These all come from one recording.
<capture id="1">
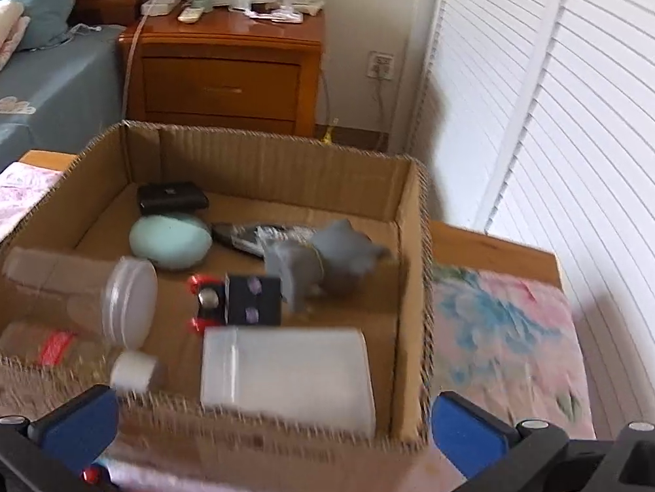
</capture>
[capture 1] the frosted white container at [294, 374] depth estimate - 23.2 centimeters
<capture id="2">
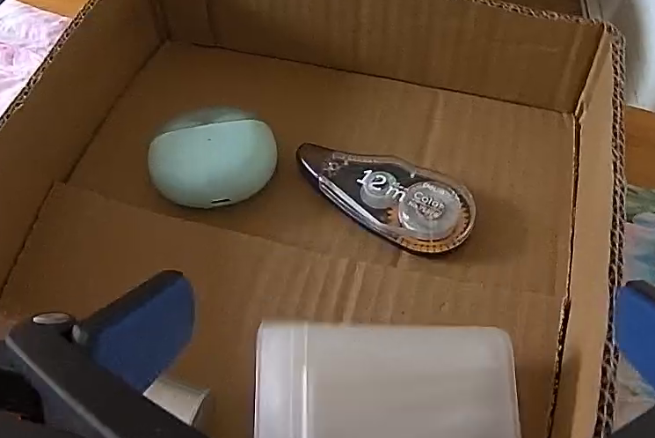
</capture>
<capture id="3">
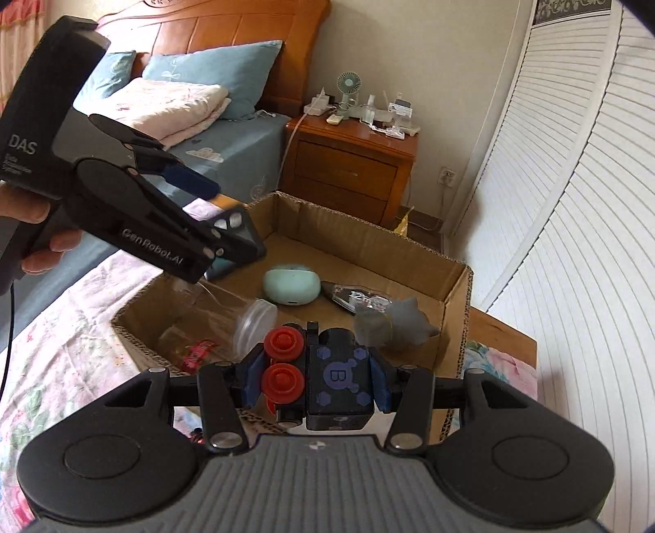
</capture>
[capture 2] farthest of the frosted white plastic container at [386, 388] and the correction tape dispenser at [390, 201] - the correction tape dispenser
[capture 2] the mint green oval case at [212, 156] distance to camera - 28.1 centimeters
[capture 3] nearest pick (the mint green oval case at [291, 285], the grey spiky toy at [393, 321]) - the grey spiky toy
